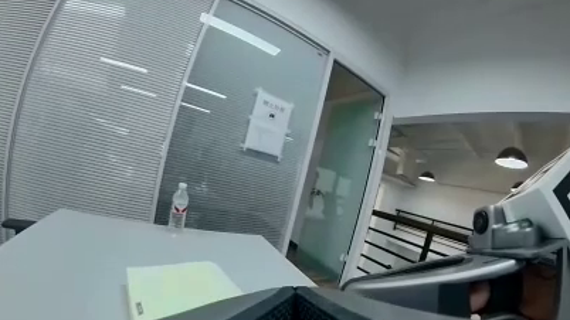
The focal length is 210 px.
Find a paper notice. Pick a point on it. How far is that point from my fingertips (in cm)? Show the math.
Where the fingertips would meet: at (310, 282), depth ≈ 11.0 cm
Paper notice: at (267, 123), depth ≈ 158.2 cm
Forward = object depth − fingertip depth = 158.2 − 11.0 = 147.2 cm
Right of the fingertips ≈ -22.8 cm
Down from the fingertips ≈ -51.6 cm
Distance = √(forward² + right² + down²) = √(147.2² + (-22.8)² + (-51.6)²) = 157.6 cm
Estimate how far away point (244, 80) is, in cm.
143.7
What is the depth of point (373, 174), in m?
2.261
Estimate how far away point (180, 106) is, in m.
1.245
